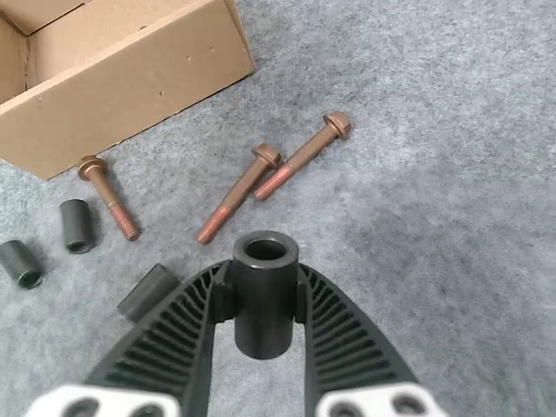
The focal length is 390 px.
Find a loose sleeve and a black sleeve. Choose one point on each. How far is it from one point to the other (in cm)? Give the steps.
Loose sleeve: pixel (149, 292), depth ≈ 22.9 cm
Black sleeve: pixel (263, 316), depth ≈ 10.7 cm
Difference across the image ≈ 7.6 cm
Depth difference = 22.9 − 10.7 = 12.2 cm
Straight-line distance = √(difference across the image² + depth difference²) = √(7.6² + 12.2²) = 14.4 cm
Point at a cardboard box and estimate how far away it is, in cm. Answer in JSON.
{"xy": [131, 86], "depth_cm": 25.8}
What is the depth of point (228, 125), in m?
0.281
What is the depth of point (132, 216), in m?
0.270
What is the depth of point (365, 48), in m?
0.278
